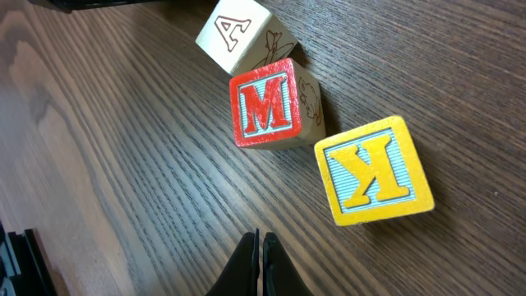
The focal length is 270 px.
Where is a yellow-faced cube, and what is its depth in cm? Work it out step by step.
Pixel: (375, 182)
Edge pixels: (327, 191), (419, 160)
Apparent size = √((419 − 327)² + (191 − 160)²) = 97 px
Real size ≈ 2.9 cm
Distance = focal length × real size / apparent size = 270 × 2.9 / 97 = 8.1 cm
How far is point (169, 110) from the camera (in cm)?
17.6
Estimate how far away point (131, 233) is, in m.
0.190
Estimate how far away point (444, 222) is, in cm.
9.7
